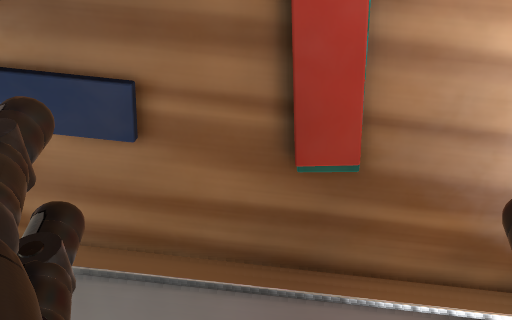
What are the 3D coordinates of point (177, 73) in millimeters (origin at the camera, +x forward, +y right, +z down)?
(341, -60, -66)

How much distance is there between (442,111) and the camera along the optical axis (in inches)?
13.44

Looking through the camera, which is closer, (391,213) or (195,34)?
(195,34)

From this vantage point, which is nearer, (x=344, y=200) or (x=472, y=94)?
(x=472, y=94)

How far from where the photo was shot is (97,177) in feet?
1.283

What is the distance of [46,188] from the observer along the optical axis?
40.0 centimetres

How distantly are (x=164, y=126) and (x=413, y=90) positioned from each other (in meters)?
0.195

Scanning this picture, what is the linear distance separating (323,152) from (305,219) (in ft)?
0.264

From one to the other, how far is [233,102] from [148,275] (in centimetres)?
17.5

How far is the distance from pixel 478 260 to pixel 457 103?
15.8cm

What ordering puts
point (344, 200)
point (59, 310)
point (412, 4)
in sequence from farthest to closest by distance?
point (344, 200)
point (412, 4)
point (59, 310)

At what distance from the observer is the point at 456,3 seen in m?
0.304

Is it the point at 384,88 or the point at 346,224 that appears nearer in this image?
the point at 384,88

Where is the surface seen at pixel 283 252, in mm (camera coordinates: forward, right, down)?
(417, 25, 86)

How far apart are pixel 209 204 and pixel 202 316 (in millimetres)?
94

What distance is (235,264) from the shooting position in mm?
422

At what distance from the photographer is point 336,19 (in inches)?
11.63

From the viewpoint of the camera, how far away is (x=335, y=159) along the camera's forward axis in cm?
34.5

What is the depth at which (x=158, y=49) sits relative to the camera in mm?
333

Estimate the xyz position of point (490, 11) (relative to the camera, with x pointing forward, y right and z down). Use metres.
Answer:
(0.305, 0.159, -0.101)

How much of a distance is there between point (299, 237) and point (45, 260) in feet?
1.002

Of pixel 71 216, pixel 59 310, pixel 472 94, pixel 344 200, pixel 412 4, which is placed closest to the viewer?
pixel 59 310

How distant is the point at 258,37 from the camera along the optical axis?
0.324 meters
